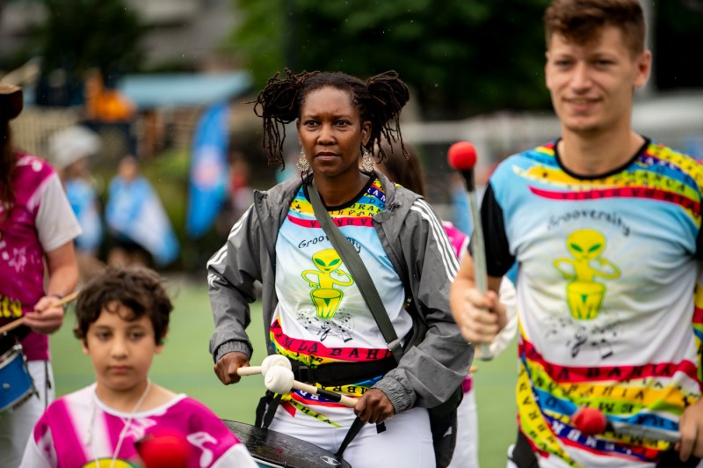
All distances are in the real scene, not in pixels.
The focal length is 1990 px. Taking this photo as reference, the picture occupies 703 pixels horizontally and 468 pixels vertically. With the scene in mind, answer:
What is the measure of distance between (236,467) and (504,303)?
1.05 meters

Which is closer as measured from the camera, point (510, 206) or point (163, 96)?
point (510, 206)

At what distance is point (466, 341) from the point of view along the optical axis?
7.71 metres

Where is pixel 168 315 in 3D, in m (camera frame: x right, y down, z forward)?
(-0.60, 0.27, 6.55)

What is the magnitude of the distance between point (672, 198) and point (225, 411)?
11854mm

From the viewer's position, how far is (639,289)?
579 cm

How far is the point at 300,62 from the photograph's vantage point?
37.2m

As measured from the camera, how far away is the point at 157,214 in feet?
106

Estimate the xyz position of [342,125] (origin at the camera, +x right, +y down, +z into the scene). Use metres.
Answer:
(-0.04, -0.43, 7.96)

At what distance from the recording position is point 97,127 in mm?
43013

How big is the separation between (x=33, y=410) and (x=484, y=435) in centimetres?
714

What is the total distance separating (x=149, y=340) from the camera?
6.38m

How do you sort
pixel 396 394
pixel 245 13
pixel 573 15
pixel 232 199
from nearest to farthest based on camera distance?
pixel 573 15, pixel 396 394, pixel 232 199, pixel 245 13

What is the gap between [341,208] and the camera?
796 cm

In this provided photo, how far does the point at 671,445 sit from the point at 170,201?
35062mm

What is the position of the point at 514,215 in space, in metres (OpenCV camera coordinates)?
(0.50, -0.06, 6.11)

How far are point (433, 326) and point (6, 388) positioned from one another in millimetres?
1958

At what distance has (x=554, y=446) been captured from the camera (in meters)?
6.04

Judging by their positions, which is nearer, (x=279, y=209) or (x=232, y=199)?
(x=279, y=209)

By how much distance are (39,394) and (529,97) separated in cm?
3416

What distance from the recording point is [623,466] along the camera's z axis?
586cm

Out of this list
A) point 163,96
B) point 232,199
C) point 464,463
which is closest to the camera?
point 464,463
